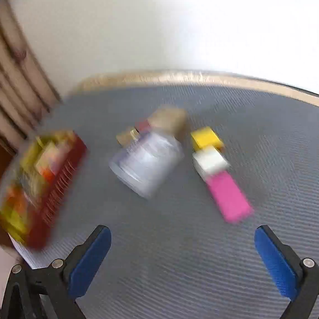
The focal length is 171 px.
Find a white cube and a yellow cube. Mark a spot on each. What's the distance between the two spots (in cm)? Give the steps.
White cube: at (210, 161), depth ≈ 19.8 cm
Yellow cube: at (206, 138), depth ≈ 22.2 cm
Gap in the image plane ≈ 3.4 cm
Depth gap = 22.2 − 19.8 = 2.4 cm
Straight-line distance = √(gap in the image plane² + depth gap²) = √(3.4² + 2.4²) = 4.2 cm
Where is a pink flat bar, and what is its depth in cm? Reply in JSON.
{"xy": [229, 198], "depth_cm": 18.3}
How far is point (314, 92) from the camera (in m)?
0.286
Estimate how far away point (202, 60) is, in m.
0.355
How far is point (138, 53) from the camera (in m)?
0.387
